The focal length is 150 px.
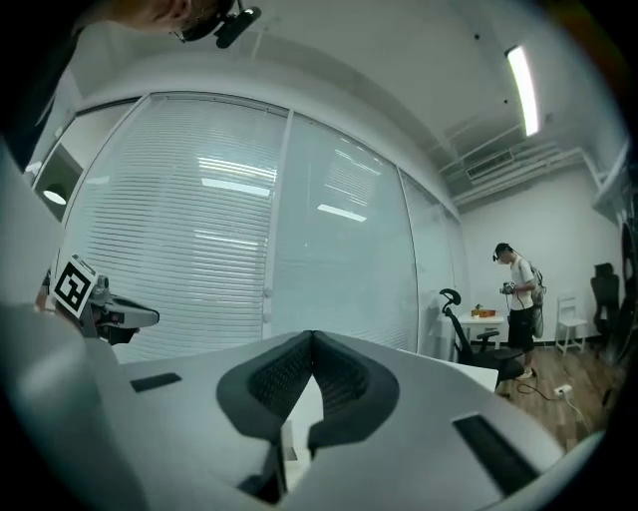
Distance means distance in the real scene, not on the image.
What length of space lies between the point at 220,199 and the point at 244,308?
45.8 centimetres

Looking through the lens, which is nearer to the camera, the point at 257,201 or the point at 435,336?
the point at 257,201

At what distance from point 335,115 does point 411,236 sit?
119.2 cm

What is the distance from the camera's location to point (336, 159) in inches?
34.99

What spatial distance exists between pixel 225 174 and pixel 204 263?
0.404 m

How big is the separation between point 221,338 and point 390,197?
1346mm

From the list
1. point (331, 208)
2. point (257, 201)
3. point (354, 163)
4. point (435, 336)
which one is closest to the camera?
point (257, 201)

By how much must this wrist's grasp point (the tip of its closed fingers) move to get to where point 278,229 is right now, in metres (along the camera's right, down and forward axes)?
(-0.169, -0.161, 0.523)

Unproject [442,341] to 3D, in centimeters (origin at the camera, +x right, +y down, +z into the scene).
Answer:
(130.1, 93.1, 120.4)

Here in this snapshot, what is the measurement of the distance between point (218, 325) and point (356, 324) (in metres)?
0.627

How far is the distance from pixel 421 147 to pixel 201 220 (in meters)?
2.942

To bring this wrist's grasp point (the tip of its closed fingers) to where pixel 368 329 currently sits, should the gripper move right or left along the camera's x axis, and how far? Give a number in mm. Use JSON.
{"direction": "right", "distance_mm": 274}

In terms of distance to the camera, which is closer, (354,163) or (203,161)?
(203,161)

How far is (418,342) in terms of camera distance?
37.94 inches

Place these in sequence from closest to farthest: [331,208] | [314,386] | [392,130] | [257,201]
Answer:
[314,386]
[257,201]
[331,208]
[392,130]

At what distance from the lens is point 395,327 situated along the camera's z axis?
2.818 ft

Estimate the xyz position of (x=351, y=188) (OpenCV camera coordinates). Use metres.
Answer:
(0.199, -0.416, 0.892)

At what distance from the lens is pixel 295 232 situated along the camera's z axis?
0.665 meters

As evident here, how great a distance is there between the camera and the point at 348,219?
2.713 feet

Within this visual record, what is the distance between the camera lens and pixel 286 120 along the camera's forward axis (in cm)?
76.3

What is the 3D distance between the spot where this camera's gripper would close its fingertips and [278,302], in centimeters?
51.3

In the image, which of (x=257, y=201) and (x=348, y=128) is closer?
(x=257, y=201)

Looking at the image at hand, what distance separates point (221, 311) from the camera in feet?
1.580

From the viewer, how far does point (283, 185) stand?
2.216ft

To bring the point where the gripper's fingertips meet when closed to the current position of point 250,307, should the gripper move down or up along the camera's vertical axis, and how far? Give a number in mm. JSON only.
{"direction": "down", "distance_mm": 153}

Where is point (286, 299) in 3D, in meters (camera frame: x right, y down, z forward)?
(-0.135, 0.186, 0.592)

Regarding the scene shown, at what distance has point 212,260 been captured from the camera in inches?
19.66
